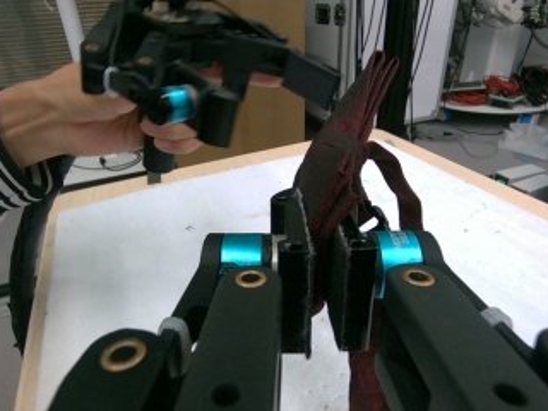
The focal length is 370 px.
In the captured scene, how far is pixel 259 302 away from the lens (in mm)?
64

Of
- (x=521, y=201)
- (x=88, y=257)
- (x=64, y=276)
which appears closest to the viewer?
(x=64, y=276)

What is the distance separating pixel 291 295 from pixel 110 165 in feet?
6.993

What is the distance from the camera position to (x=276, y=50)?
23.1cm

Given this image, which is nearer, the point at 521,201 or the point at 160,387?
the point at 160,387

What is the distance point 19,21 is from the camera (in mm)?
2126

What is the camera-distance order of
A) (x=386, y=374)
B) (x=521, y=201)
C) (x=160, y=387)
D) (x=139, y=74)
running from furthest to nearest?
(x=521, y=201) > (x=139, y=74) > (x=386, y=374) > (x=160, y=387)

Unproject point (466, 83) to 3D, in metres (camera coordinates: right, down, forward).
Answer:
(1.527, -0.971, 2.940)

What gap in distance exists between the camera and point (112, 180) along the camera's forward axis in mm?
1871

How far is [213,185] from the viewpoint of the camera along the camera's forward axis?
52.0 cm

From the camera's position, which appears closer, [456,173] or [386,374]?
[386,374]

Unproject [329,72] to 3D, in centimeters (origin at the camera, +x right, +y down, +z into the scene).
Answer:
(3.4, -8.0, 22.4)

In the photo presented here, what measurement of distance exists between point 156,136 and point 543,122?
3.229 m

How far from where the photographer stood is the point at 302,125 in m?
2.171

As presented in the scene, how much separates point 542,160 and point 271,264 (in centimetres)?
264.2

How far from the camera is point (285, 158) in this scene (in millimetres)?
593

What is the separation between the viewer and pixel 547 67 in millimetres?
2894

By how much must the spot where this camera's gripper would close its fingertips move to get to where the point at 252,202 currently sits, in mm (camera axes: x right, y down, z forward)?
(-35, -10, 361)

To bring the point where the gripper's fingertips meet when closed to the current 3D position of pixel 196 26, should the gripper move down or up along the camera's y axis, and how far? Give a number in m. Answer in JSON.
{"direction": "up", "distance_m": 0.106}

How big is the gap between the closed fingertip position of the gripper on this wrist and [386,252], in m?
0.033

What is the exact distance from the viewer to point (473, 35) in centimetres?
284.1

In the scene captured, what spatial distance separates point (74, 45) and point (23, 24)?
2.214ft

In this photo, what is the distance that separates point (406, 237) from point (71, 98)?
0.218m

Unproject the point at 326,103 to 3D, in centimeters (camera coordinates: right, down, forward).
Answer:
(3.2, -6.3, 23.2)

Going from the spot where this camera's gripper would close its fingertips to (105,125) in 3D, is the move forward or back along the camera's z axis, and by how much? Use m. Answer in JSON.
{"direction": "forward", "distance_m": 0.137}

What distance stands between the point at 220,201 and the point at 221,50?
0.896ft

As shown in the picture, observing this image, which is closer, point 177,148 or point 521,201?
point 177,148
